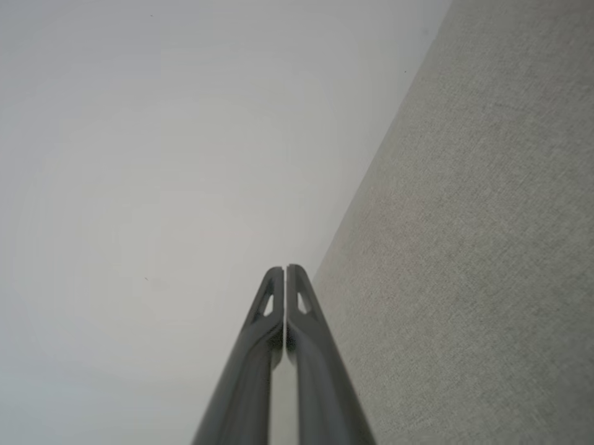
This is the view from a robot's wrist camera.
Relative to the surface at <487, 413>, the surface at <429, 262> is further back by 6.7 centimetres.
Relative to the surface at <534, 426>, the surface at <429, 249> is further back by 9.3 centimetres.
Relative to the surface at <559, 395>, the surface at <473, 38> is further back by 10.5 centimetres.
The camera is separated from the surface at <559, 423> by 13.4 centimetres.
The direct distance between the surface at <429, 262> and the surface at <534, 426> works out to 11.1 centimetres.
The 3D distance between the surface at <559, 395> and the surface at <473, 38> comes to 24.5 centimetres.
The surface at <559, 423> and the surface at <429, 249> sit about 12.3 centimetres from each other.
